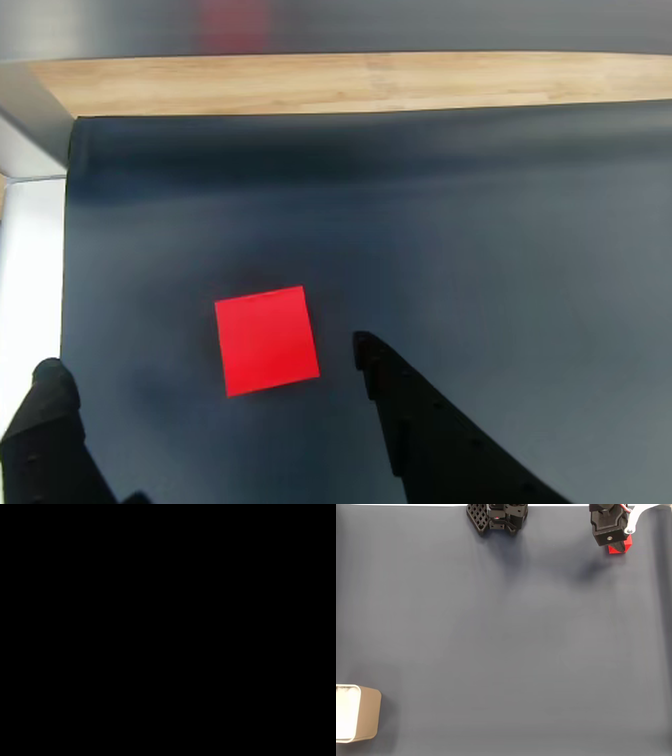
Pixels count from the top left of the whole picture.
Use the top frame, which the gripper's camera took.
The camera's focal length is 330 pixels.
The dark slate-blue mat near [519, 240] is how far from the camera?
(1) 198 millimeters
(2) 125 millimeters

(1)

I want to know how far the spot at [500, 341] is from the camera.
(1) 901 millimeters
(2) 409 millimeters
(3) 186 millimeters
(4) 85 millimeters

(3)

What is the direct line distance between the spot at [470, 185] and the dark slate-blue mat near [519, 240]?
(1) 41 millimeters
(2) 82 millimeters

(1)

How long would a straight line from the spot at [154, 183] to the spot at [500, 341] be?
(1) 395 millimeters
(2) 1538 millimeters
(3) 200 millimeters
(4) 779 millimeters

(3)

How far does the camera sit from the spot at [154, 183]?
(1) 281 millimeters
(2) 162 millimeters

(2)

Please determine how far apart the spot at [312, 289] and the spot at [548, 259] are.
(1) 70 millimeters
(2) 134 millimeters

(2)

